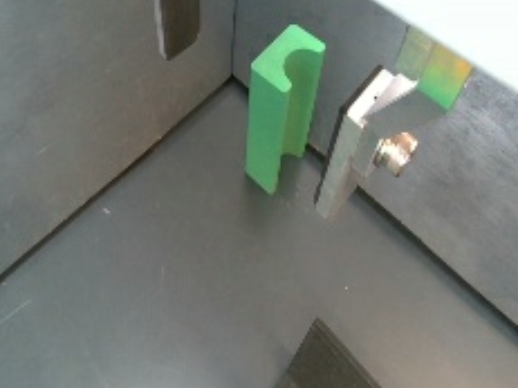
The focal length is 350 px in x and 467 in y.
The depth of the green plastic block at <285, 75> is 30 cm.
